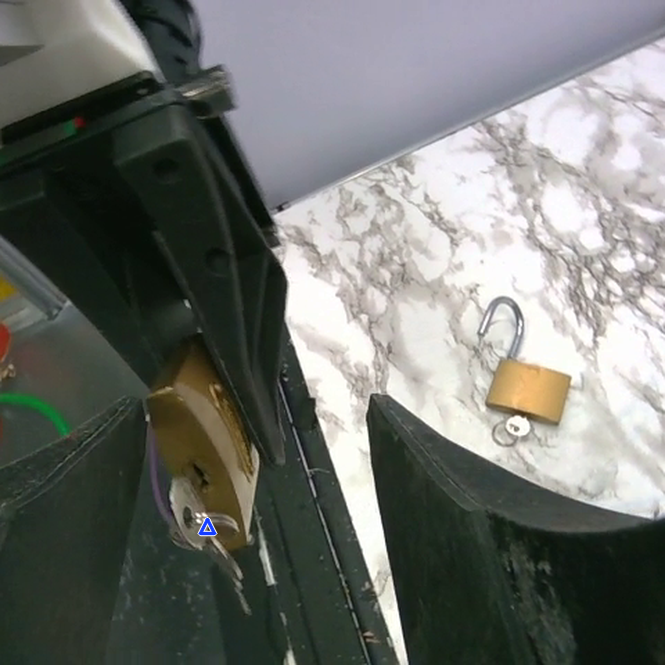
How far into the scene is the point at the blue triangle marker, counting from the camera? 15.4 centimeters
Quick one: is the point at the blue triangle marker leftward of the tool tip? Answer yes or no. Yes
